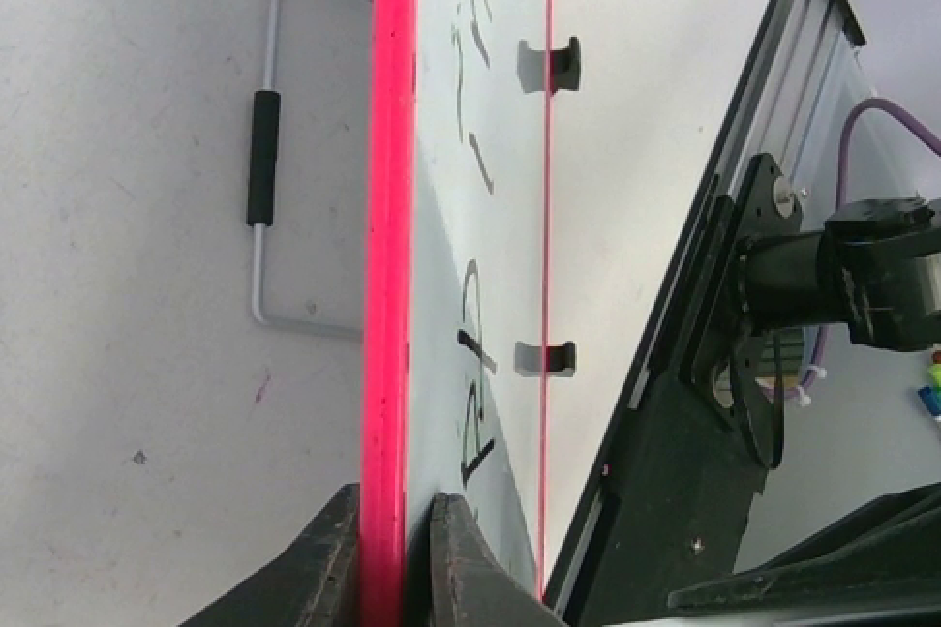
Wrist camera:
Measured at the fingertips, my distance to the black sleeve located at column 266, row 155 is 0.226 metres.
